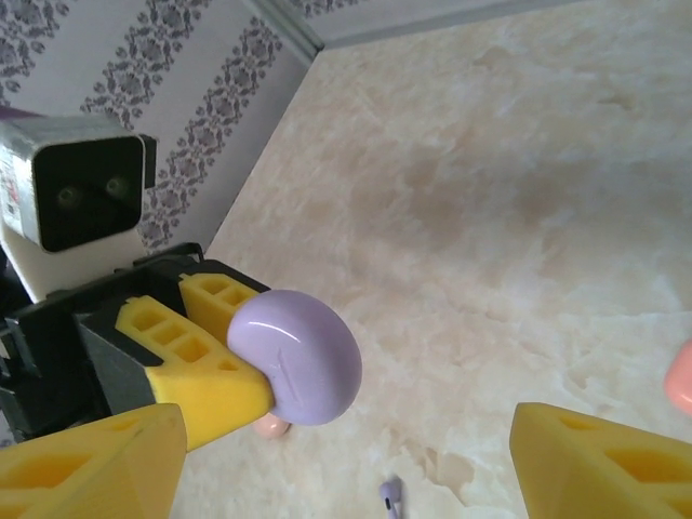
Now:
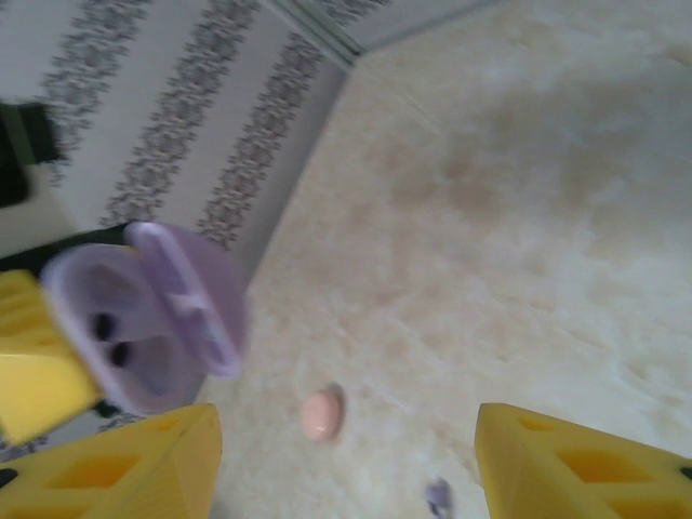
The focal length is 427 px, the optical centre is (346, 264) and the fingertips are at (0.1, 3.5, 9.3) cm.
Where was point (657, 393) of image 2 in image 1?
[593, 400]
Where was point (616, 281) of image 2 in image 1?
[562, 300]
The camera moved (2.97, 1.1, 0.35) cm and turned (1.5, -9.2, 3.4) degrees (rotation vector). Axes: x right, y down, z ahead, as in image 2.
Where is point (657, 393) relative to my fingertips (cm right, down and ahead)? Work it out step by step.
Same point in image 1: (593, 400)
Lens distortion: small
Without the rotation = (593, 400) rotated by (-1.5, 9.2, -3.4) degrees = (707, 411)
Disparity in x = 707 − 657 = 50 px
Pixels from centre = 707 − 346 = 361 px
Depth = (focal length × move right − pixels from centre × move ahead) ÷ disparity = (427 × 2.97 − 361 × 0.35) ÷ 50 = (1268.19 − 126.35) ÷ 50 = 1141.84 ÷ 50 = 22.8 cm
Right of the camera ≈ 16.9 cm
Down from the camera ≈ 7.0 cm
Offset = (right, down, depth) − fingertips = (16.9, 7.0, 22.8) − (0.1, 3.5, 9.3) = (16.8, 3.5, 13.5) cm
Between the fingers? no
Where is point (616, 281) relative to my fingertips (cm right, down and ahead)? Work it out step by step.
Same point in image 1: (562, 300)
Lens distortion: small
Without the rotation = (562, 300) rotated by (-1.5, 9.2, -3.4) degrees = (660, 299)
Disparity in x = 660 − 616 = 44 px
Pixels from centre = 660 − 346 = 314 px
Depth = (focal length × move right − pixels from centre × move ahead) ÷ disparity = (427 × 2.97 − 314 × 0.35) ÷ 44 = (1268.19 − 109.9) ÷ 44 = 1158.29 ÷ 44 = 26.3 cm
Right of the camera ≈ 16.8 cm
Down from the camera ≈ 1.1 cm
Offset = (right, down, depth) − fingertips = (16.8, 1.1, 26.3) − (0.1, 3.5, 9.3) = (16.7, -2.4, 17.0) cm
Between the fingers? no
